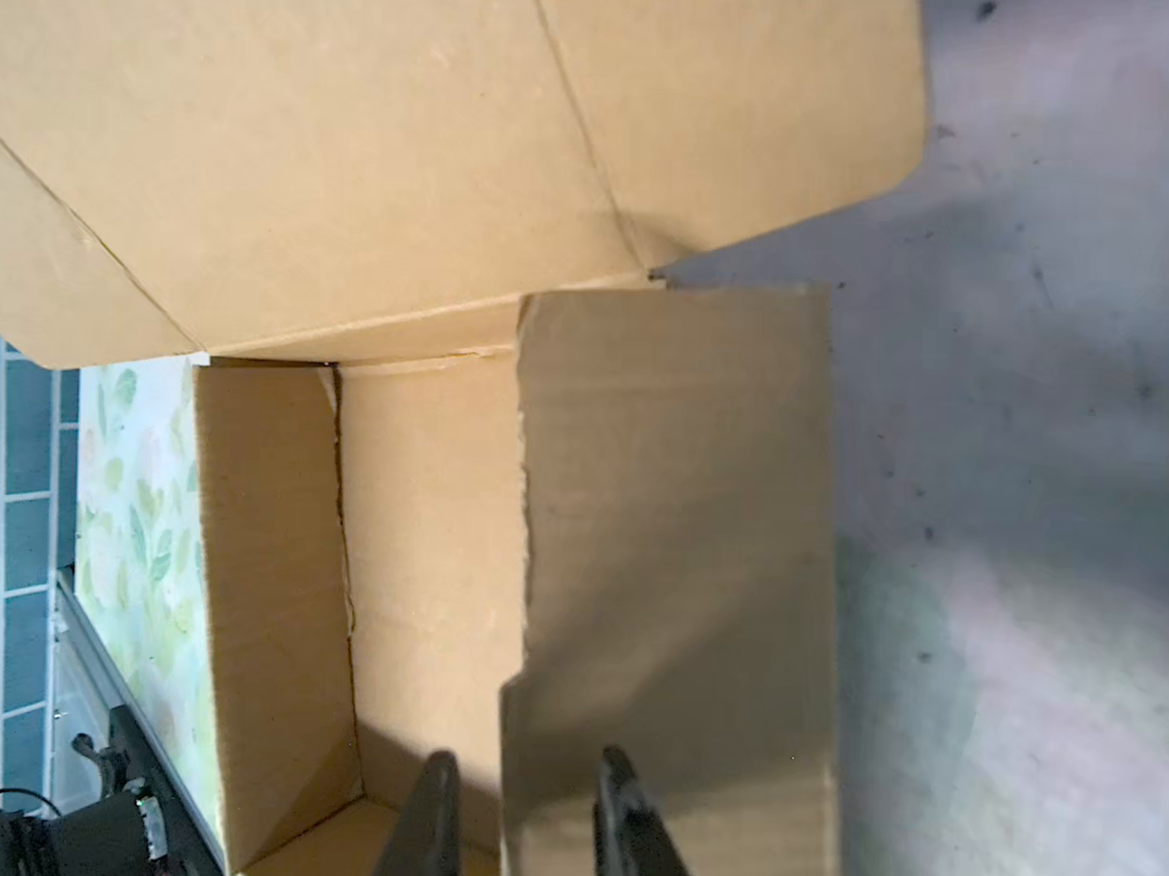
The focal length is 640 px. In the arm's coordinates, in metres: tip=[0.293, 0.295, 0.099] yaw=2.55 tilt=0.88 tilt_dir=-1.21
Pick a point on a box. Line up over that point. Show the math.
Box: at (572, 540)
Going straight down, the gripper lands at: (509, 783)
Gap right in the image ≈ 0.010 m
Gap up in the image ≈ 0.035 m
Image right, in the arm's axes = (cos(yaw), sin(yaw)) = (cos(2.55), sin(2.55)) = (-0.830, 0.558)
Image up, in the arm's axes = (-sin(yaw), cos(yaw)) = (-0.558, -0.830)
Move = gap right · image right + gap up · image up = 0.010 · (-0.830, 0.558) + 0.035 · (-0.558, -0.830) = (-0.028, -0.023) m
Target = tip + move = (0.293, 0.295) + (-0.028, -0.023) = (0.265, 0.272) m
Distance to move = √((-0.028)² + (-0.023)²) = 0.036 m
Already lined up (within 0.02 m)? 0.036 ≥ 0.02, so no
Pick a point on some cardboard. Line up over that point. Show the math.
Cardboard: at (271, 93)
Going straight down, the gripper lands at: (509, 783)
Gap right in the image ≈ -0.038 m
Gap up in the image ≈ 0.102 m
Image right, in the arm's axes = (cos(yaw), sin(yaw)) = (cos(2.55), sin(2.55)) = (-0.830, 0.558)
Image up, in the arm's axes = (-sin(yaw), cos(yaw)) = (-0.558, -0.830)
Move = gap right · image right + gap up · image up = -0.038 · (-0.830, 0.558) + 0.102 · (-0.558, -0.830) = (-0.025, -0.106) m
Target = tip + move = (0.293, 0.295) + (-0.025, -0.106) = (0.268, 0.189) m
Distance to move = √((-0.025)² + (-0.106)²) = 0.109 m
Already lined up (within 0.02 m)? 0.109 ≥ 0.02, so no
